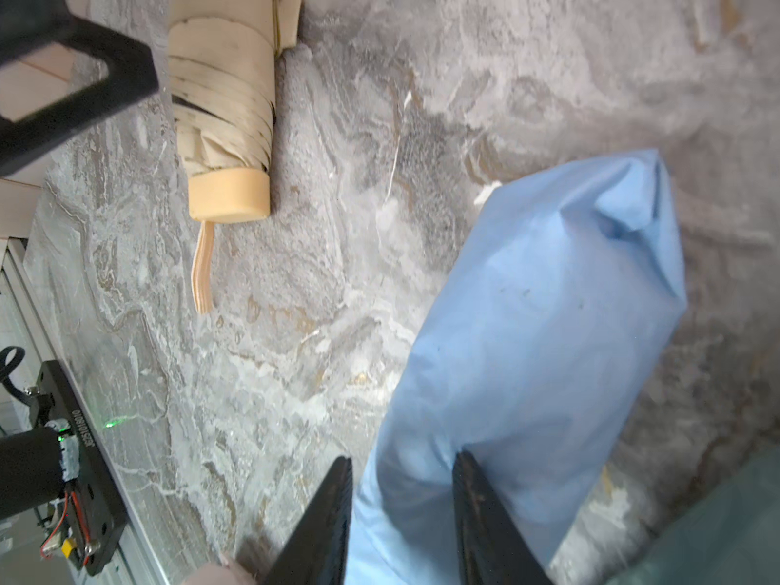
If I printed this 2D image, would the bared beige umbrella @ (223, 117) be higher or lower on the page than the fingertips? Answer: higher
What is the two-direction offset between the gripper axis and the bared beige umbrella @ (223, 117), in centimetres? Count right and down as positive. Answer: (-10.0, -8.6)
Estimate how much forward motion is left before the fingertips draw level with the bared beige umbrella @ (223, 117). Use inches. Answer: 5.1
